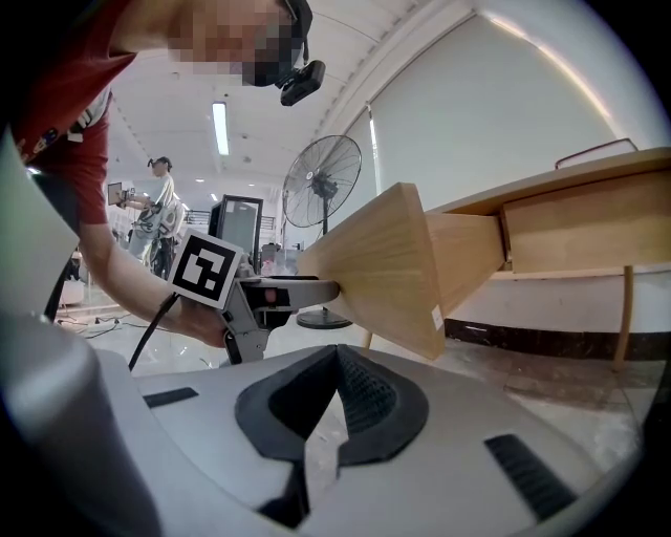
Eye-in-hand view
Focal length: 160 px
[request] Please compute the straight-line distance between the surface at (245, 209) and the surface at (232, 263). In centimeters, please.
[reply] 150.9
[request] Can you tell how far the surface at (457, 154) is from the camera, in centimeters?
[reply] 75.2
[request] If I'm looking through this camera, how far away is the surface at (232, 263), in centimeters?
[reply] 13.4
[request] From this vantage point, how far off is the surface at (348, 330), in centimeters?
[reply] 87.8
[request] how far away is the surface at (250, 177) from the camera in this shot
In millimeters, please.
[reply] 3317
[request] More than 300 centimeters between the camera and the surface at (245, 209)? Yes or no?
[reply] No
